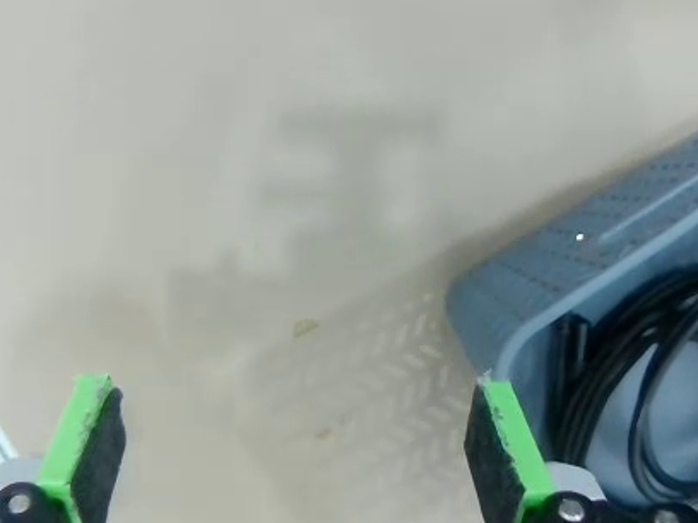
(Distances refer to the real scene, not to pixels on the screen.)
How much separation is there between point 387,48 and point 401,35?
0.010 m

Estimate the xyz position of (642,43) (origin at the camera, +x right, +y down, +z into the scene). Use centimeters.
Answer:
(16.1, -11.9, 30.2)

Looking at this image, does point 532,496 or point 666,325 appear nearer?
point 532,496

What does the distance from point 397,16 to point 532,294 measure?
0.161m

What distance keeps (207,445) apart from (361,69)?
0.697 ft

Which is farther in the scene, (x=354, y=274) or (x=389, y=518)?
(x=389, y=518)

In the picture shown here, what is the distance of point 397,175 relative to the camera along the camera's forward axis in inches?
12.04

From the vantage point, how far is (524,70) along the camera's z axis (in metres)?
0.301

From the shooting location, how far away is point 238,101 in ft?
0.972

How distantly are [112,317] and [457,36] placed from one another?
22.9 centimetres

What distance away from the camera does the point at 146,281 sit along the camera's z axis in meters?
0.307

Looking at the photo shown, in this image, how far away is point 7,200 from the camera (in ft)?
0.974

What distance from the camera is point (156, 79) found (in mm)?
292

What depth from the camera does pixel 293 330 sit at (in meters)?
0.315

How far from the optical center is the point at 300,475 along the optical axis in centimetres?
32.7

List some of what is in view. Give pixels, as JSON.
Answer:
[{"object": "grey basket", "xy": [628, 235]}]

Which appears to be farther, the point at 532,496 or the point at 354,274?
the point at 354,274

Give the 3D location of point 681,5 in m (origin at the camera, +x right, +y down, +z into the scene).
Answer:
(0.190, -0.144, 0.299)
